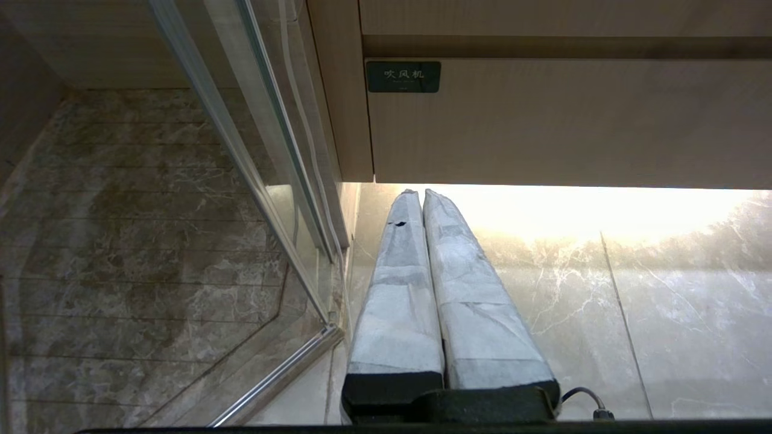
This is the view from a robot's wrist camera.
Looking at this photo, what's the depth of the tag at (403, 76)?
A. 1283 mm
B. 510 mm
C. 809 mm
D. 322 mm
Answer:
B.
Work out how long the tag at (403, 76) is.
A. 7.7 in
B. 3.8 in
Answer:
B.
